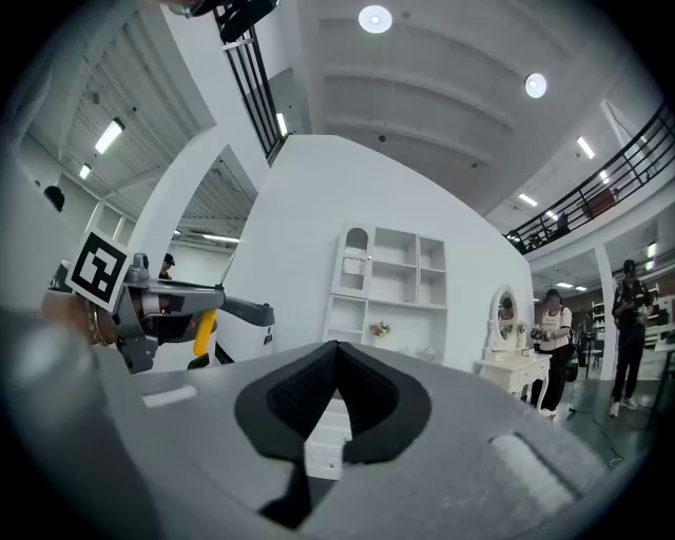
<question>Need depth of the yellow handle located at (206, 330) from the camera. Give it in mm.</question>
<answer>I'd estimate 175 millimeters.</answer>
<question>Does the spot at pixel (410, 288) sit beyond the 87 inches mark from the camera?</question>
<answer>No</answer>
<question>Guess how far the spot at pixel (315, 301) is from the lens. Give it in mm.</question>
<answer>Looks like 1403 millimeters.</answer>
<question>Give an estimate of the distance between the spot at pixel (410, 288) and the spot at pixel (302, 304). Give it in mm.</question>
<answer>That's roughly 964 millimeters.</answer>
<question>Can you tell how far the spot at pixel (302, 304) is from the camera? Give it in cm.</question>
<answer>Close to 140.1 centimeters.</answer>
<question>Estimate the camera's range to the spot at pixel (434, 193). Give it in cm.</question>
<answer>I'd estimate 173.4 centimeters.</answer>
